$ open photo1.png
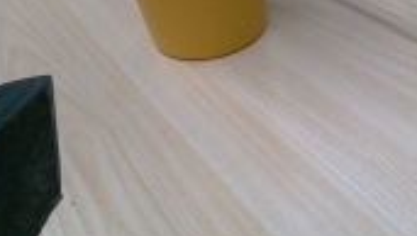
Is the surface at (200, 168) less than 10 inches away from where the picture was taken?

Yes

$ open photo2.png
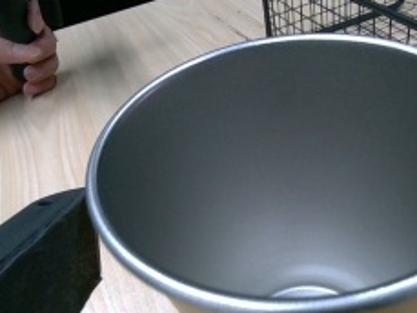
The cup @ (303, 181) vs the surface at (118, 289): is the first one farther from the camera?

No

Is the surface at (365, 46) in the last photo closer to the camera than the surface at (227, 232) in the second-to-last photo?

Yes

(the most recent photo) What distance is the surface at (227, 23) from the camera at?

16.6 inches

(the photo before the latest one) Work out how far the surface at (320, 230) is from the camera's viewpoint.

6.5 inches

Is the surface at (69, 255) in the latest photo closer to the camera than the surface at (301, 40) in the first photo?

Yes

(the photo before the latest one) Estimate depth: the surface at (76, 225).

7.4 inches

